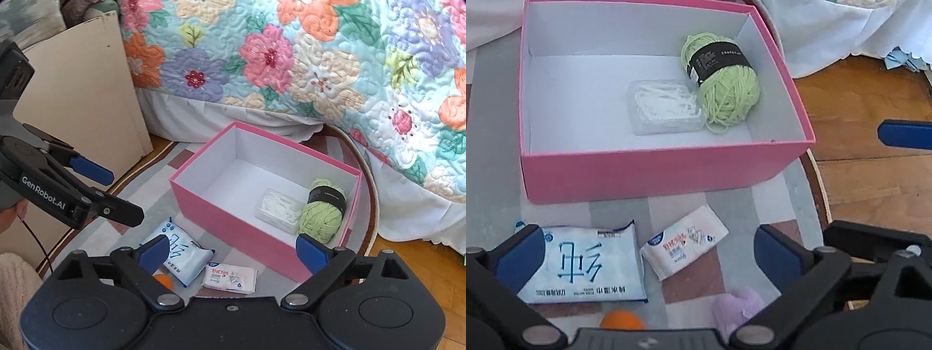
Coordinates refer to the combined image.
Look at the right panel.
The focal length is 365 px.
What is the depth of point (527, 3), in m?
0.350
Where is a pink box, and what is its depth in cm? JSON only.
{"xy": [657, 175], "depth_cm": 34.0}
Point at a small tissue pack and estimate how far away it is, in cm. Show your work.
Position in the image: (685, 241)
Edges: (673, 224), (696, 259)
Size in the image = sqrt((696 - 673)^2 + (259 - 224)^2) = 42 px
Actual size ≈ 4.3 cm
Depth = focal length * actual size / size in the image = 365 * 4.3 / 42 = 37.4 cm
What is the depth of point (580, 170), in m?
0.302
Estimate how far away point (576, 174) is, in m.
0.306
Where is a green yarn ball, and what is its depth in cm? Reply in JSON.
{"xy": [723, 80], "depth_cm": 41.4}
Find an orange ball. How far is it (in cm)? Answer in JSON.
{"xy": [622, 320], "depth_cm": 29.2}
